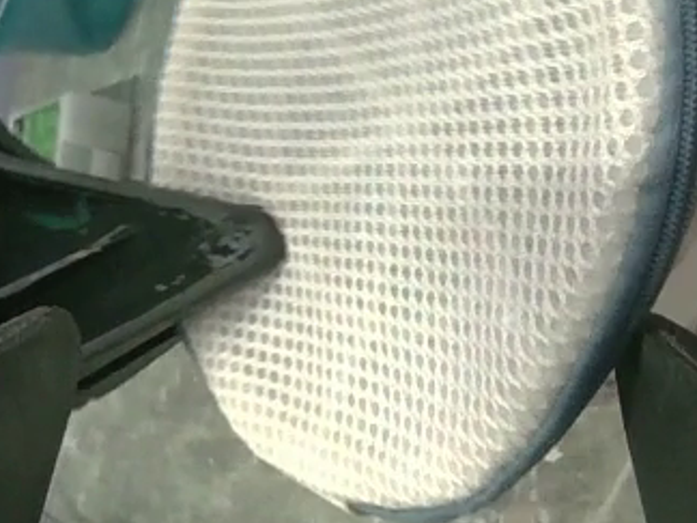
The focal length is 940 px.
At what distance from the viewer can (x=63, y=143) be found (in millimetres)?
551

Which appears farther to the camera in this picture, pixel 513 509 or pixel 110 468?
pixel 110 468

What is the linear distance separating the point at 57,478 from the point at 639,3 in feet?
1.848

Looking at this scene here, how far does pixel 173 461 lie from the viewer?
49.6cm

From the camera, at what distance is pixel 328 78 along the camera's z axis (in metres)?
0.204

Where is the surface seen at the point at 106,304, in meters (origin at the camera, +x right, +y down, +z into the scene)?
(-0.057, 0.010, 0.225)

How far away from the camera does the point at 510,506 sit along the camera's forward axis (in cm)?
31.4

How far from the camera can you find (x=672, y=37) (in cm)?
12.6

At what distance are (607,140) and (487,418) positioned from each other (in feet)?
0.173

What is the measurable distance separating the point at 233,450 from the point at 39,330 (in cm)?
32.3

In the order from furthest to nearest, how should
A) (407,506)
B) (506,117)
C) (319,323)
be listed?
(319,323) → (407,506) → (506,117)

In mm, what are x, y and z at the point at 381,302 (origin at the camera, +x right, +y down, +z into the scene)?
(7, 8, 187)

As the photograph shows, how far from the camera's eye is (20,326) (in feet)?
0.441

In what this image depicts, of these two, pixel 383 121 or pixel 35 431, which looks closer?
pixel 35 431

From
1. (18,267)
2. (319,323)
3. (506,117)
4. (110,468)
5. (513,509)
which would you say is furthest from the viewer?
(110,468)

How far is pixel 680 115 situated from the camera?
0.126 metres

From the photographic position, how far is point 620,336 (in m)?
0.137

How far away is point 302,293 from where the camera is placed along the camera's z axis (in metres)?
0.209

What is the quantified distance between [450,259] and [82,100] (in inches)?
17.17

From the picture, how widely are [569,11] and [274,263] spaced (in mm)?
102

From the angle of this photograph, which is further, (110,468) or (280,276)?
(110,468)

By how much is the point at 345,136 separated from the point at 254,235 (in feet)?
0.123

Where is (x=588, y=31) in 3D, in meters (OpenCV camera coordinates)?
(0.036, -0.035, 0.138)
